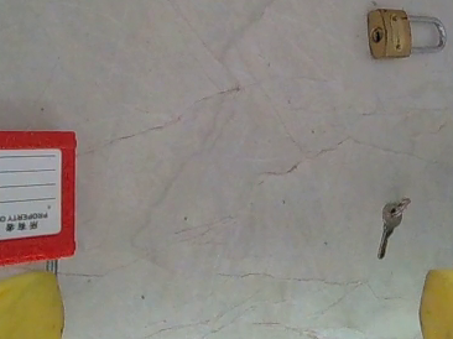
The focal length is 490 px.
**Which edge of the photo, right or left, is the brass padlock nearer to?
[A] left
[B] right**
B

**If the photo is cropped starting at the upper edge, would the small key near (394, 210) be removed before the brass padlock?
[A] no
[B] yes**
A

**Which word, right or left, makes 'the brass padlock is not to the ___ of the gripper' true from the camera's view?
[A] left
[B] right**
A

